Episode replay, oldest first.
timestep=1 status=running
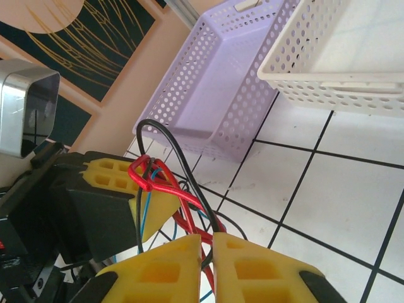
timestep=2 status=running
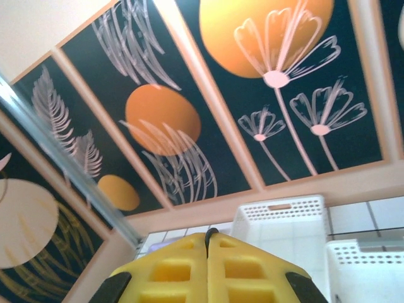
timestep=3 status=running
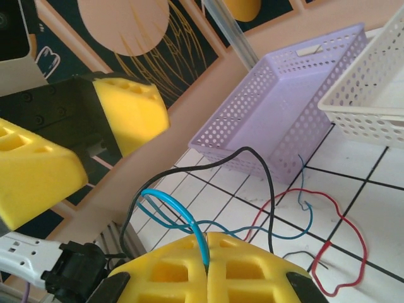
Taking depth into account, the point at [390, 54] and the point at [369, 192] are 9.9 in apart.
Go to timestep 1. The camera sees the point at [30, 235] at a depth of 5.0 in.
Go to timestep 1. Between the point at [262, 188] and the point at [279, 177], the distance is 1.0 in.
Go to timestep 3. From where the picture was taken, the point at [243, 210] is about 17.2 in away.
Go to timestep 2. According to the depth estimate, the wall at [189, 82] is 24.9 in from the camera.
